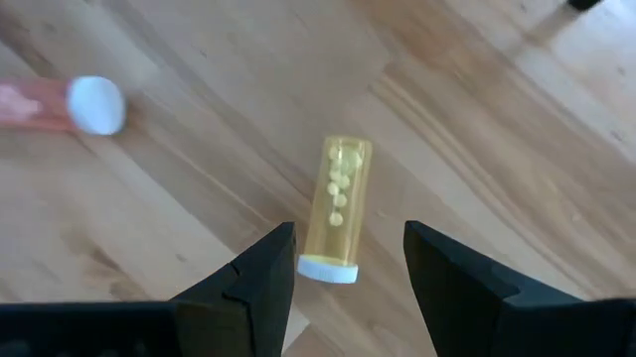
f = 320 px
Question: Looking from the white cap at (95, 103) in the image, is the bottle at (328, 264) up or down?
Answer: down

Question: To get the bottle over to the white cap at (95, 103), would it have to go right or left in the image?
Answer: left

